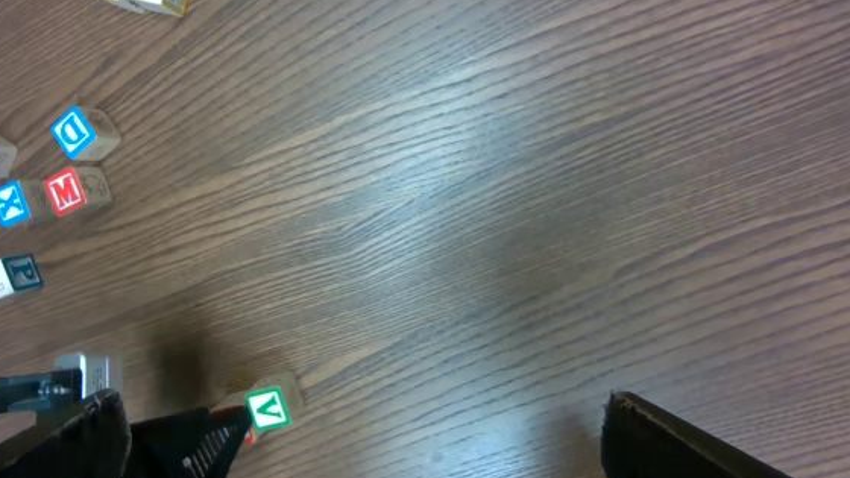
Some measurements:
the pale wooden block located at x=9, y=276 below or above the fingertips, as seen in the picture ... above
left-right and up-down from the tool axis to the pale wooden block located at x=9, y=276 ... left by 28.4 centimeters; down by 12.0 centimeters
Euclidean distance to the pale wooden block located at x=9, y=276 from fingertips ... 41.0 centimeters
